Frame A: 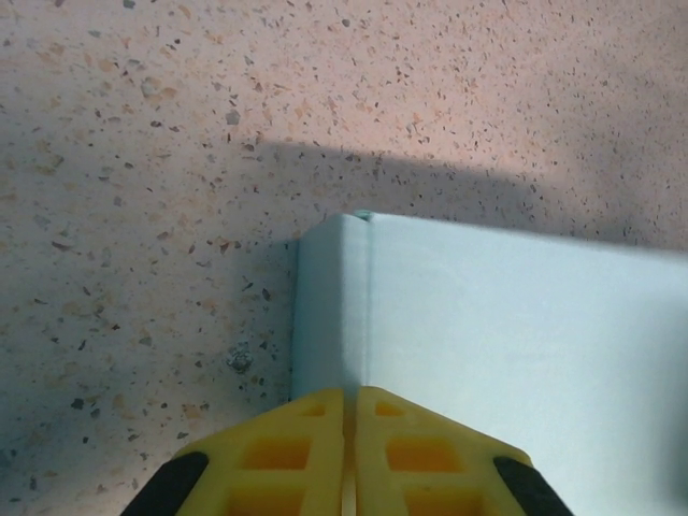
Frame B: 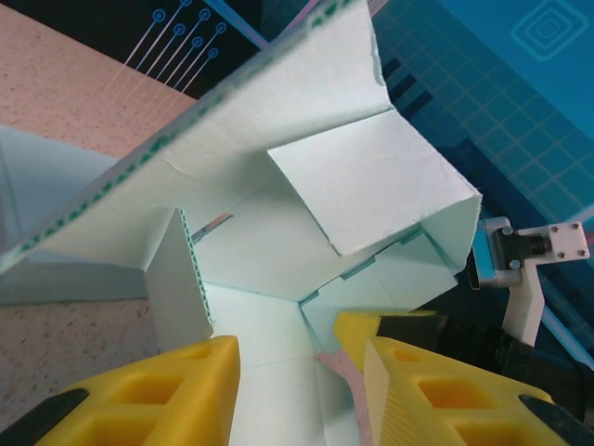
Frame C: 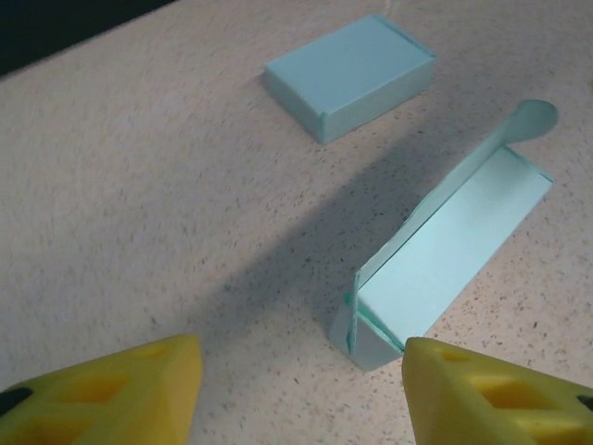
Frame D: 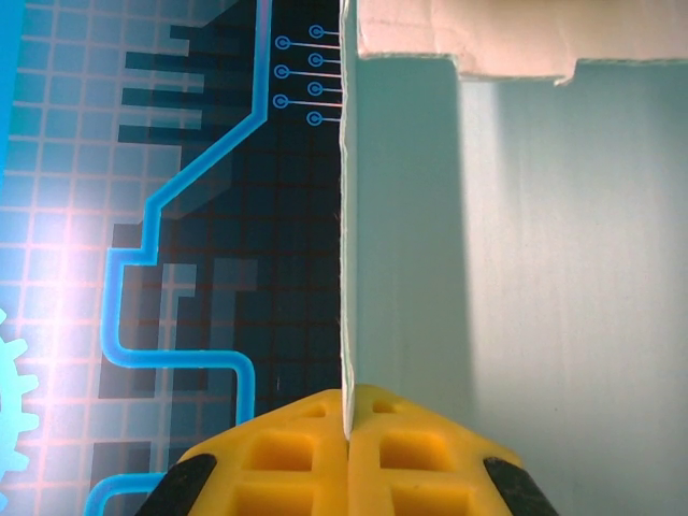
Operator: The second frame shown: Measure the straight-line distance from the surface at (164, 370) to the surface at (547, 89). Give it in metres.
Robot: 0.646 metres
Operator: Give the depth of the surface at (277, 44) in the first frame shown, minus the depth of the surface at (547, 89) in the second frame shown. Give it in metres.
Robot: -0.392 metres
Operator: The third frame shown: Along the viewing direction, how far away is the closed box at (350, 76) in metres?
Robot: 0.369 metres
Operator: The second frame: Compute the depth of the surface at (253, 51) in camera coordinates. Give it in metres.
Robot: 0.628 metres
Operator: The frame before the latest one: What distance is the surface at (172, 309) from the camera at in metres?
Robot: 0.296 metres
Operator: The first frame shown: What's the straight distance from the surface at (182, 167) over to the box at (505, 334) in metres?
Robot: 0.101 metres
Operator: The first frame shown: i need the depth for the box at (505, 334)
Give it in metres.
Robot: 0.114 metres
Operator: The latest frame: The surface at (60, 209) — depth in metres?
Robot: 0.427 metres
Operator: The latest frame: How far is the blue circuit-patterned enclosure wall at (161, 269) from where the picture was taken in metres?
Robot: 0.431 metres
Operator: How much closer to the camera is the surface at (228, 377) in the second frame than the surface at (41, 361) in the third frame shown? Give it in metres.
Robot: 0.195 metres
